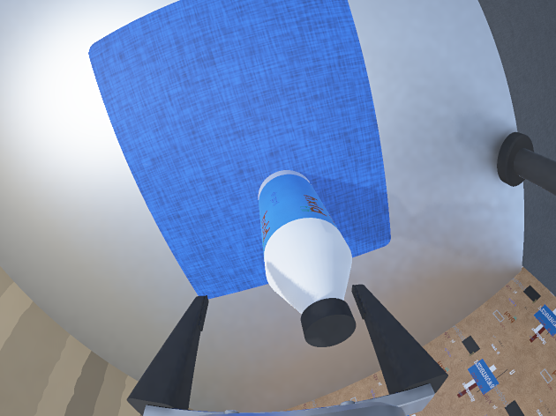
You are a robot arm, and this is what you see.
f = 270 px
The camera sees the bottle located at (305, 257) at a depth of 166mm.
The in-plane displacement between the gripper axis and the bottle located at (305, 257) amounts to 18mm to the right and 1mm up.
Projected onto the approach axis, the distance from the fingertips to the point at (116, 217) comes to 172mm.
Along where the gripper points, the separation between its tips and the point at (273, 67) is 180mm.
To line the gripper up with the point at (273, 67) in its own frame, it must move 126mm up.
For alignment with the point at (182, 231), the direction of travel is left.
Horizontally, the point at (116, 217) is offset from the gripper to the left.
